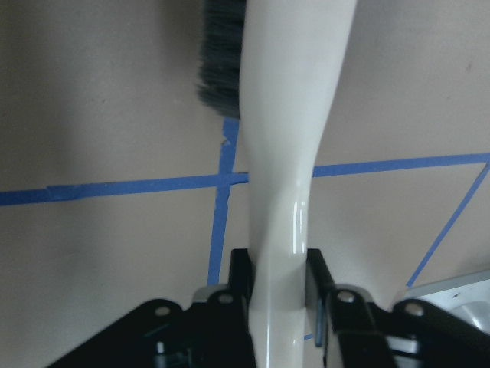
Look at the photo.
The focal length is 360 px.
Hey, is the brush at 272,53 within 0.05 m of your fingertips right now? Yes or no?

No.

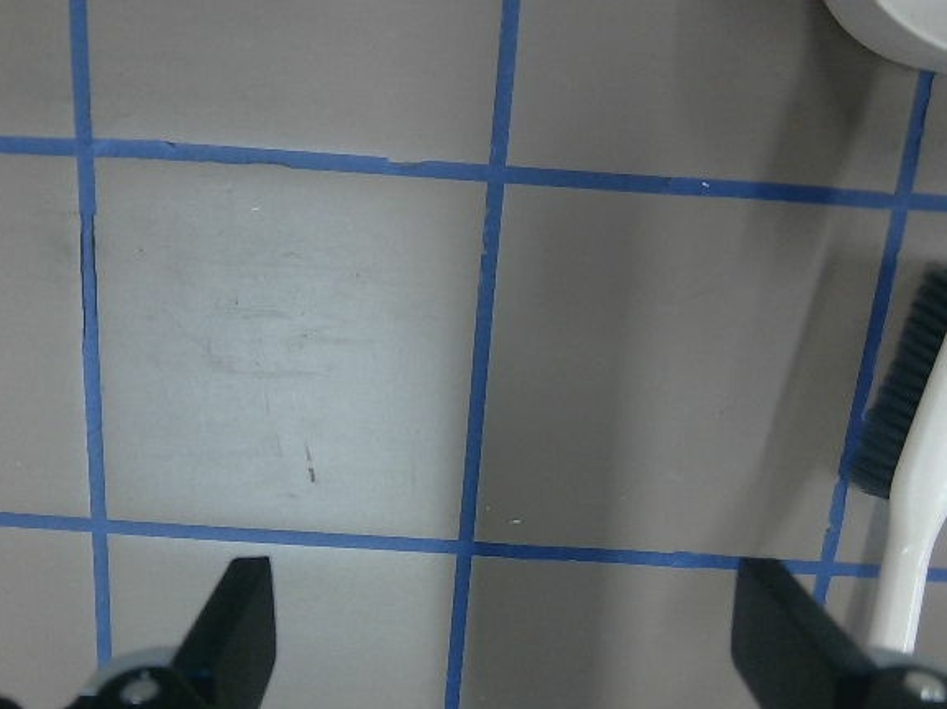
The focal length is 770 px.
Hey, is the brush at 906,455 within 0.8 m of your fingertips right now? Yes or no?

Yes.

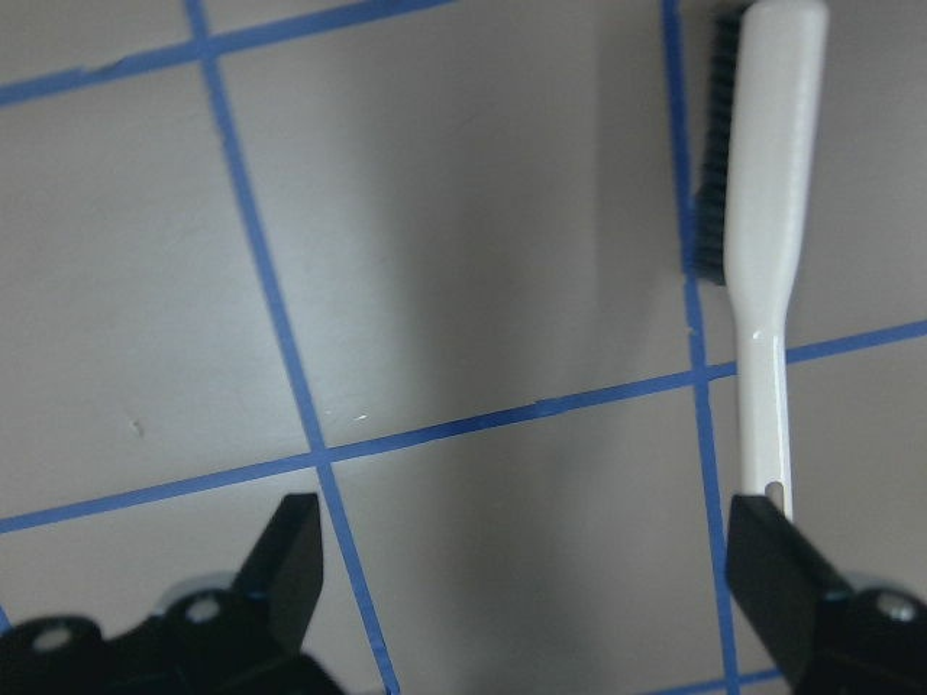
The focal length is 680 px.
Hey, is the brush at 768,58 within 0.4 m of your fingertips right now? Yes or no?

Yes.

